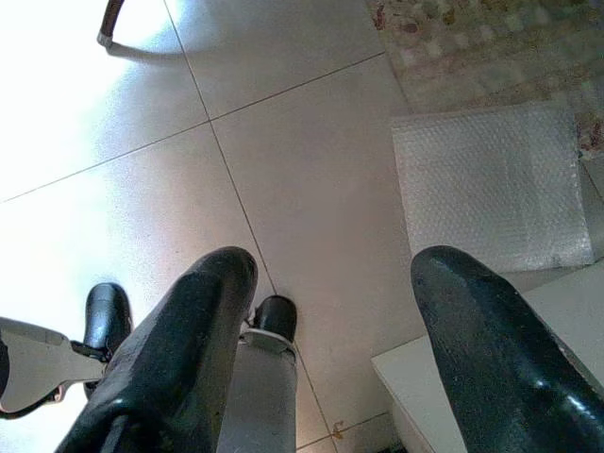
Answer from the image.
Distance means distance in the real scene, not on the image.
Tell me the distance between point (325, 265) and point (54, 391).
Answer:
43.1 cm
Can you estimate how far point (221, 256) is from point (116, 285)?
Answer:
65.1 cm
Is point (325, 265) in front of point (54, 391), as seen from the camera?
Answer:
nope
Compute the depth difference, point (483, 147) minus point (221, 256).
Answer:
59.2 cm
Tell me the distance from the viewpoint to point (559, 176).
Answer:
67.5 cm
From point (225, 178), how far is point (559, 176)?
Answer:
59.6 cm
How far is point (225, 178) from where the picture was taken?
Answer:
68.6 cm
I'd like the distance from the camera to point (116, 285).
Answer:
66.0 cm
